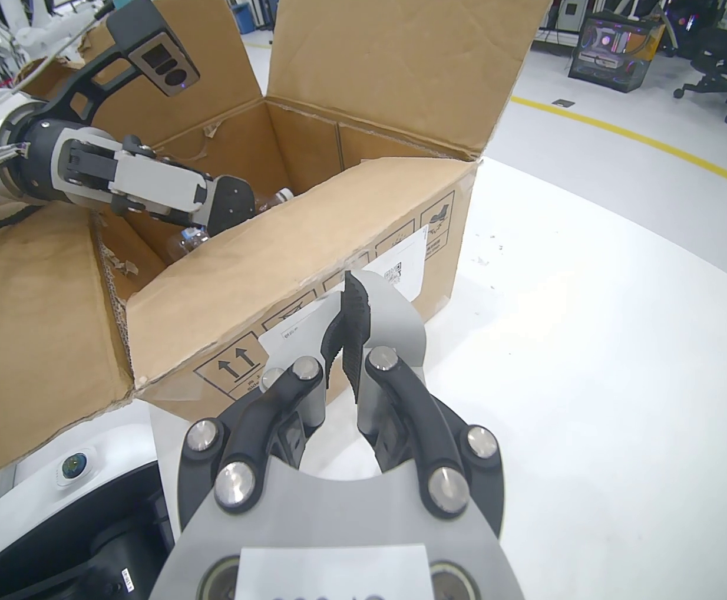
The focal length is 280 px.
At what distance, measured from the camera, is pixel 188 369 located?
0.413ft

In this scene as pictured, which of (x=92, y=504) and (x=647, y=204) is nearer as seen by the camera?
(x=92, y=504)

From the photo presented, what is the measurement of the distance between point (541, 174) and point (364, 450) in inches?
65.87

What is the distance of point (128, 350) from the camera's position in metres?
0.135

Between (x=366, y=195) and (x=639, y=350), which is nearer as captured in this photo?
(x=366, y=195)

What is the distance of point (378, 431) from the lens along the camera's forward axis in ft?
0.293

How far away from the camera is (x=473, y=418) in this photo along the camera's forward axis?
24.1 centimetres

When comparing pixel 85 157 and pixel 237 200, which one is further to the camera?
pixel 237 200

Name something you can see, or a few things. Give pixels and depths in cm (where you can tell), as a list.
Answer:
- open box [311, 259]: 15.2 cm
- stickers [408, 259]: 19.1 cm
- clear plastic bottle [277, 197]

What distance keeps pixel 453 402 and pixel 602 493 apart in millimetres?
121

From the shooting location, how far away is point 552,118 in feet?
5.683

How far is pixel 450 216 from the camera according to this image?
19.6 cm

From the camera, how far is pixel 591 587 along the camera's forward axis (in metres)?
0.170

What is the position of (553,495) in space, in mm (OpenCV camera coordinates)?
(139, 143, 204)

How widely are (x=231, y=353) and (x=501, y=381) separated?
22.8 cm

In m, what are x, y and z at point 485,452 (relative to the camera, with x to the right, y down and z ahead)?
(0.029, 0.037, 0.068)

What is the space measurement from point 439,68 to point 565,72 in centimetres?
298.1

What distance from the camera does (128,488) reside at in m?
0.497
